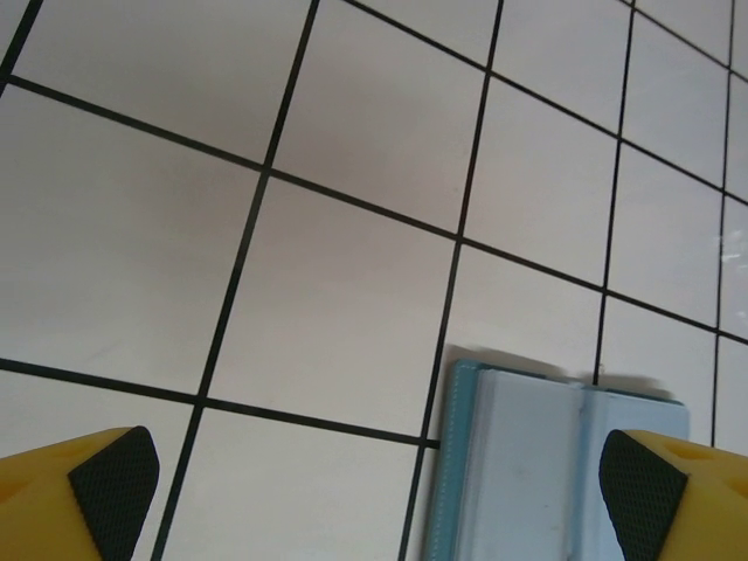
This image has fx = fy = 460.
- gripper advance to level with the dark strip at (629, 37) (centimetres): 28
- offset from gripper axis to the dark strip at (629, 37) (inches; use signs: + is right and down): +7, -3
